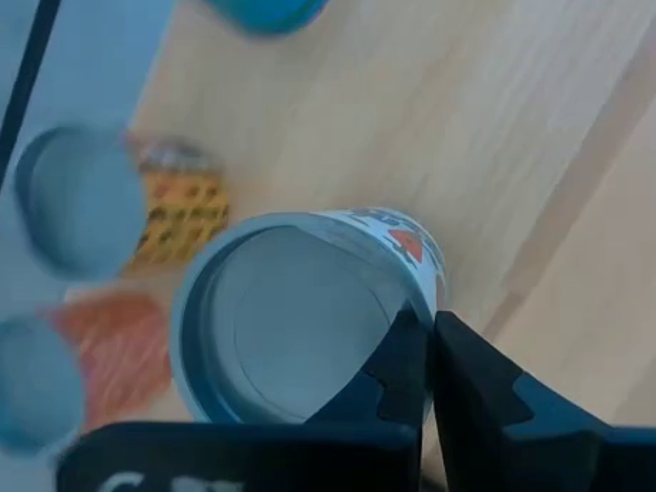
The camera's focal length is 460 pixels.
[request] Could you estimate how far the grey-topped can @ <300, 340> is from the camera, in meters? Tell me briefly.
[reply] 0.123 m from the camera.
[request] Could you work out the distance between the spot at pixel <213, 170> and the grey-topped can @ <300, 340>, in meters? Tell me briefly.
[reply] Roughly 0.128 m.
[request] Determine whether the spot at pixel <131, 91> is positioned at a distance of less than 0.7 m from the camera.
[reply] No.
